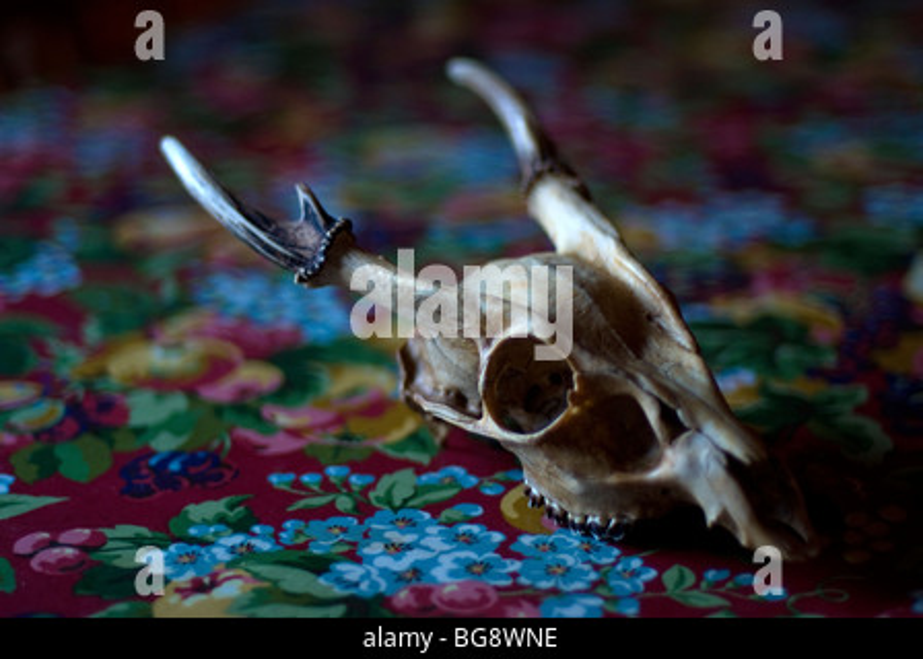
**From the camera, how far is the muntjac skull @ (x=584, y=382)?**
48.8 centimetres

